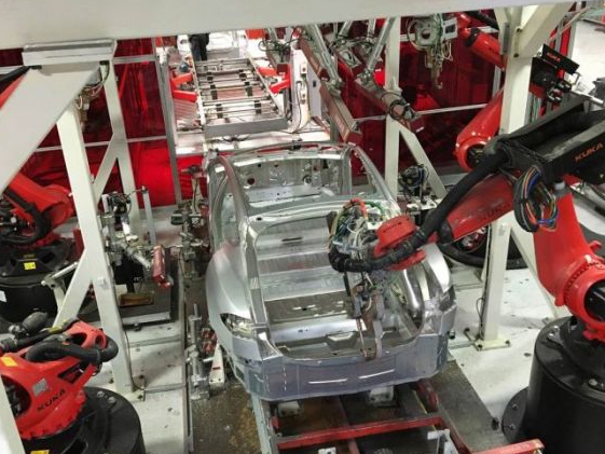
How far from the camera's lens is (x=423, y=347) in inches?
165

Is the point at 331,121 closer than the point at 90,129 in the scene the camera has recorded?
Yes

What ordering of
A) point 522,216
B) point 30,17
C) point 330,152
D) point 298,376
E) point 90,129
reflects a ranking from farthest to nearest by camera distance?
point 90,129, point 330,152, point 298,376, point 522,216, point 30,17

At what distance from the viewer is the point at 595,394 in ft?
13.0

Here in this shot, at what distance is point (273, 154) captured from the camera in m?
5.95

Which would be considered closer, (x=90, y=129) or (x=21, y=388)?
(x=21, y=388)

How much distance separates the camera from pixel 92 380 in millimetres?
5604

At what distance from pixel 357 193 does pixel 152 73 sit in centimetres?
444

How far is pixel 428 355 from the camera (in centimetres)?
424

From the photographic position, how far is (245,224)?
470cm

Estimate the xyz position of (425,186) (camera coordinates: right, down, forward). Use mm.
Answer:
(1292, -430, 6747)

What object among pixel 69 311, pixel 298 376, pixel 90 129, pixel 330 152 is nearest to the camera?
pixel 298 376

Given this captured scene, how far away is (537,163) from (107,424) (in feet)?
9.74

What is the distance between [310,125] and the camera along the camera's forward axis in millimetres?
9847

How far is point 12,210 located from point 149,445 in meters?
2.83

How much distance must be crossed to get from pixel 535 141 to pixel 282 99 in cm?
681

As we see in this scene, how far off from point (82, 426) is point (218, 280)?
4.29 feet

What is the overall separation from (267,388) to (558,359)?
76.4 inches

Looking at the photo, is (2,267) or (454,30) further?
(2,267)

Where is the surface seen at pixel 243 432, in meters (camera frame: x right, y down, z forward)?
(-0.43, 1.50, 4.59)

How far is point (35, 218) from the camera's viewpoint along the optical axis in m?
6.06

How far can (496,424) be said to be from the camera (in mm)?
4741

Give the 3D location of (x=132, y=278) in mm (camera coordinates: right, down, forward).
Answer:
(-1755, 533, 6496)
